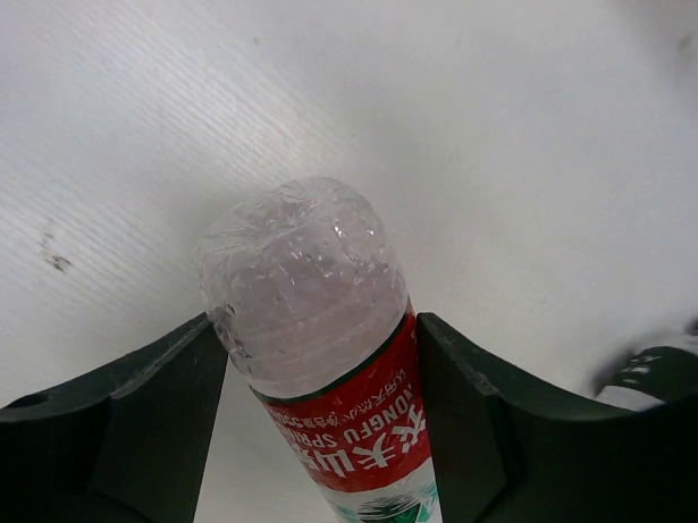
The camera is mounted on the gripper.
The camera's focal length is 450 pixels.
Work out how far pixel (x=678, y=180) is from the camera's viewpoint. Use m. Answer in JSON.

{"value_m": 0.276}

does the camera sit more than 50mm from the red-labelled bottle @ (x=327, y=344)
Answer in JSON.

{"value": true}

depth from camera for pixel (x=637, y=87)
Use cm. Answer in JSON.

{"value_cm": 25.4}

